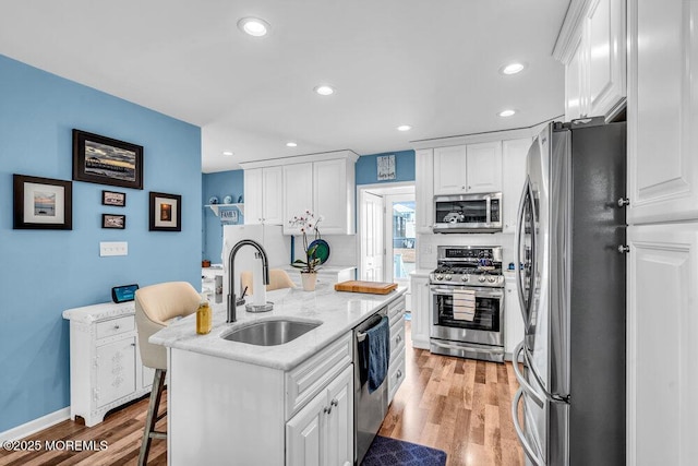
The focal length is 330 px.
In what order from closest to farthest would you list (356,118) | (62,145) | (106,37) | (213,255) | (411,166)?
1. (106,37)
2. (62,145)
3. (356,118)
4. (411,166)
5. (213,255)

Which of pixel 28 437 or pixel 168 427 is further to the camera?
pixel 28 437

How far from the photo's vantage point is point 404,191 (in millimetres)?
5723

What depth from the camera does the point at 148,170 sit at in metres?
3.23

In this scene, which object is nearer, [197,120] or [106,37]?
[106,37]

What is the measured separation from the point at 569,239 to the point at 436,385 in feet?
7.85

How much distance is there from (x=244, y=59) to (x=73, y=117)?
153cm

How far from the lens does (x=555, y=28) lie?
1.96 meters

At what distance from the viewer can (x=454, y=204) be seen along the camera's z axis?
414cm

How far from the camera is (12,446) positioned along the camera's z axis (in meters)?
2.22

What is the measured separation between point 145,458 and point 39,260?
164 centimetres

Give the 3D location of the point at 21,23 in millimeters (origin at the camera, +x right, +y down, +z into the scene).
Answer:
(-1886, -1205, 1918)

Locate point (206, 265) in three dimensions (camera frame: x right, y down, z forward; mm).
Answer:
(-2462, 566, 5766)

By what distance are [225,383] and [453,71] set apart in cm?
248

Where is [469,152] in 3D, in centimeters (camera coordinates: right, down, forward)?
(148, -99, 409)

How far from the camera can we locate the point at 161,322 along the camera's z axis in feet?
6.37

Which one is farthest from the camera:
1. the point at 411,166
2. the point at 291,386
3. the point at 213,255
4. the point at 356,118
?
the point at 213,255

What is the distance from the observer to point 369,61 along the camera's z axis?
234 cm

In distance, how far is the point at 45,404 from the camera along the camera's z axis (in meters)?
2.47

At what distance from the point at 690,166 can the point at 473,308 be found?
10.4 ft

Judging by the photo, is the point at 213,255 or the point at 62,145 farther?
the point at 213,255

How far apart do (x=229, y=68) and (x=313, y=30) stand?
0.79 metres

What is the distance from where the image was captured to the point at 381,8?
1792 mm
